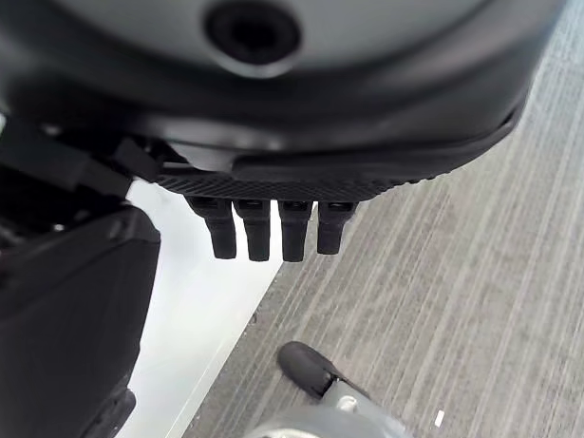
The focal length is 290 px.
Input: Along the viewing direction, how far away is point [482, 171]?
Output: 61.2 cm
Input: Camera-to-point [357, 358] range?
Output: 54.2 cm
Input: Compute the norm of the vector from point [292, 371] to point [431, 404].
Output: 26.0 cm
Input: Farther one, point [431, 404] or point [345, 187]?
Output: Point [431, 404]
Input: Could you estimate how far point [292, 371] is from the camera?
Output: 55.0 cm
Input: From the camera's point of view, is point [393, 264] more than 30 cm away? Yes or no?
Output: Yes
Input: How far back from the lens is point [423, 193]?
Output: 61.4 cm
Input: Please estimate how far point [357, 358] lies from point [345, 187].
Output: 54.7 cm
